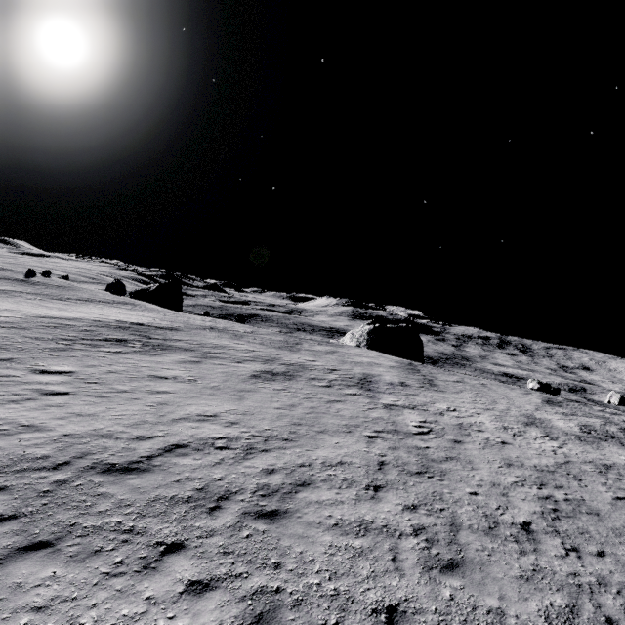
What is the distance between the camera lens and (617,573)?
296 inches

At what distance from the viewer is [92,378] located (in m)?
14.6

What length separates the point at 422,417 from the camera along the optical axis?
18.1 m

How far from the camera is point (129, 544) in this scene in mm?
5824

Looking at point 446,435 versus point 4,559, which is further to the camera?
point 446,435

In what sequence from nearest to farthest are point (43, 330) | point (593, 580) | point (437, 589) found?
point (437, 589), point (593, 580), point (43, 330)

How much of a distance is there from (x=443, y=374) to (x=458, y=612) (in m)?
32.8

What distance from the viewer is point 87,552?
18.0ft

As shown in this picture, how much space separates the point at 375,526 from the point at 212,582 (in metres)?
4.01

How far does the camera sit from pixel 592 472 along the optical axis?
1402 cm

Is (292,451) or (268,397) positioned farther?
(268,397)

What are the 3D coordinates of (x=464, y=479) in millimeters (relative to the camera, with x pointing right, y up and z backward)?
(5406, -5928, -11125)

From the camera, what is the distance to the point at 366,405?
18.5m

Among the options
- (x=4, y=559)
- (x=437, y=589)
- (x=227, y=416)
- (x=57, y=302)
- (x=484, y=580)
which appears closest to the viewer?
(x=4, y=559)

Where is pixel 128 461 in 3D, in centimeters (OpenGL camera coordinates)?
(-499, -404, -847)

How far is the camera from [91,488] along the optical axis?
7.14 m

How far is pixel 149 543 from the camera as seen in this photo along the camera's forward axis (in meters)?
5.93

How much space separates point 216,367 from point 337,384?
861 cm

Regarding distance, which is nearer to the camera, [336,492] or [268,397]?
[336,492]

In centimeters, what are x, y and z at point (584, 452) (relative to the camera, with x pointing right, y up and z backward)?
(1448, -746, -1664)

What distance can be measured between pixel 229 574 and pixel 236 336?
32007 mm

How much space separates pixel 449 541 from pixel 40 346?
2225 cm

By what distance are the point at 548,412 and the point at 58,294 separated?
58.7 m
